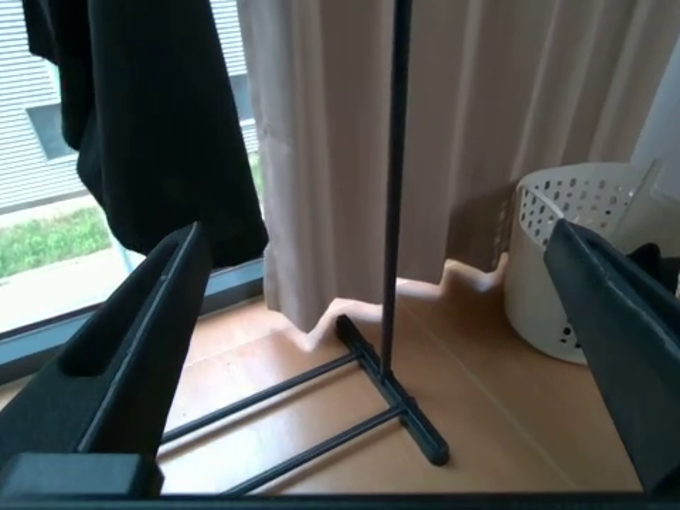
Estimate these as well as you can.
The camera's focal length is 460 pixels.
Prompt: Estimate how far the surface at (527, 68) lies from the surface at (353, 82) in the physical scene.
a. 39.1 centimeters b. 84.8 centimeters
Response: a

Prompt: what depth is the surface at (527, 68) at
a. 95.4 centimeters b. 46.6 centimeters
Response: a

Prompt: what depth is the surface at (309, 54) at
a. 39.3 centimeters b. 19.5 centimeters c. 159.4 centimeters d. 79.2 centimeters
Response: d

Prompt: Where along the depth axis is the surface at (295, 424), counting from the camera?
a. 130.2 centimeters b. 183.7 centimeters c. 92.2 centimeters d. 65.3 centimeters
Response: c

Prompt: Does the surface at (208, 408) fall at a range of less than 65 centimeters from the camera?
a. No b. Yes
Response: a

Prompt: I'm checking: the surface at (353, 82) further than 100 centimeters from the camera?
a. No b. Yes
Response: a

